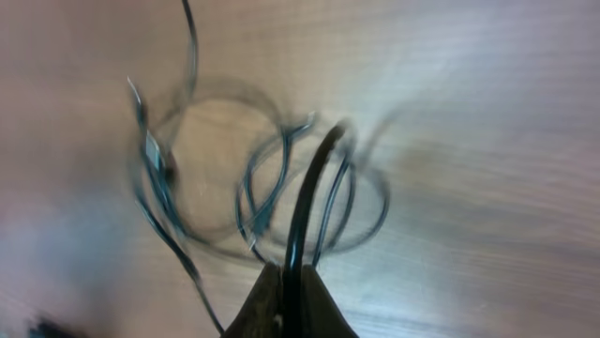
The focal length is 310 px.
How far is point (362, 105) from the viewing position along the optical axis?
0.878ft

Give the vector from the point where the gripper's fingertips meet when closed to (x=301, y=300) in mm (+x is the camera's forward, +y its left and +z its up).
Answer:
(-20, -1, 2)

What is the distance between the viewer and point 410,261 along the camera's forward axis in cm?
27.2

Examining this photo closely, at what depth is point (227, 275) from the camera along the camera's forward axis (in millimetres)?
346

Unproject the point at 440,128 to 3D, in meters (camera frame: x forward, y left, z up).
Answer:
(0.248, -0.117, 0.032)

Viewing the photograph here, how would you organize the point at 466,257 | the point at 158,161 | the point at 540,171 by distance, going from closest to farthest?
the point at 540,171, the point at 466,257, the point at 158,161

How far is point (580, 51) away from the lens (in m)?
0.210

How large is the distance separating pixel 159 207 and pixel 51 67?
24.5 centimetres

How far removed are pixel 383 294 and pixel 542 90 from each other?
211 mm

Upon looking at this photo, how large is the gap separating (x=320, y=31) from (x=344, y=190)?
14.5cm

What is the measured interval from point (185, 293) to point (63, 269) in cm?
22.9

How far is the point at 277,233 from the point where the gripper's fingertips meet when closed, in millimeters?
223

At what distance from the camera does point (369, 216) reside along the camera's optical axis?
279mm

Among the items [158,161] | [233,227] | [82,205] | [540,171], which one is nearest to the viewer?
[540,171]

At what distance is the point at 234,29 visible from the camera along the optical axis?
0.983 feet

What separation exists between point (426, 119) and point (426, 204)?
0.072 metres

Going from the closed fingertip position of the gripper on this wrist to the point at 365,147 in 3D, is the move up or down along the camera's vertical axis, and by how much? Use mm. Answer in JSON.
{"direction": "up", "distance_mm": 52}

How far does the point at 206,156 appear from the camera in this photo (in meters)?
0.333

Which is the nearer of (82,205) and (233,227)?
(233,227)

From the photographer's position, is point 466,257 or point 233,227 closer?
point 466,257

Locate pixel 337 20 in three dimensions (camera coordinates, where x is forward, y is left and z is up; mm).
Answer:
(264, -35, 129)

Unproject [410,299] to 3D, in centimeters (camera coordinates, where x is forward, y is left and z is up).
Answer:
(27.6, -10.3, -12.0)

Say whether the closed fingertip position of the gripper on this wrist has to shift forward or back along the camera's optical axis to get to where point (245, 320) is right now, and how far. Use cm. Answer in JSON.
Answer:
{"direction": "back", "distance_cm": 3.3}

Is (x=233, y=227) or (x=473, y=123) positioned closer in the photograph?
(x=473, y=123)

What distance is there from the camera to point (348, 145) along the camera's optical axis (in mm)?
277

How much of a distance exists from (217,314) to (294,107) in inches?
10.19

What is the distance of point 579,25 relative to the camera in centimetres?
20.9
